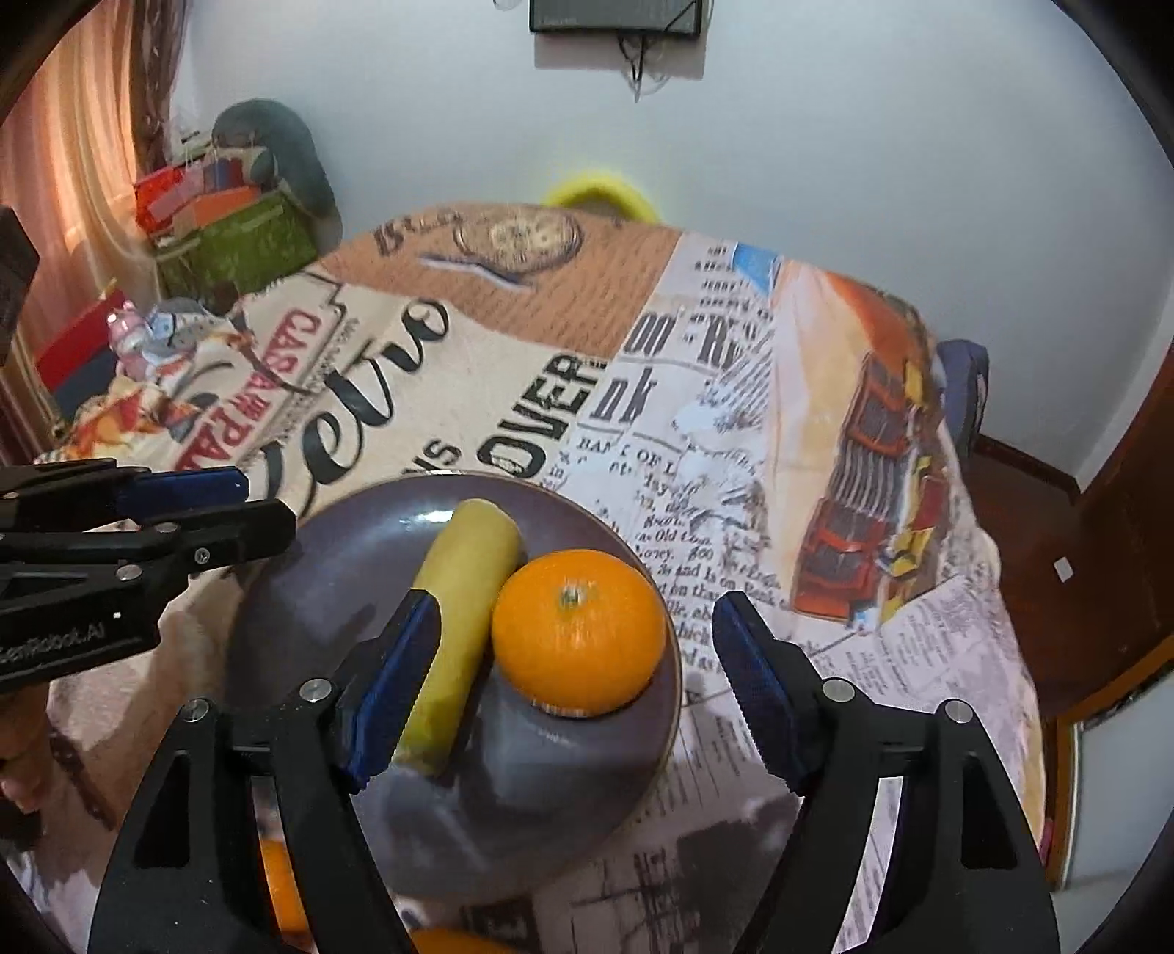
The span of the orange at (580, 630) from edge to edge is 6.3 cm.
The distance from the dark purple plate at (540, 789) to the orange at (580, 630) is 6.8 cm.
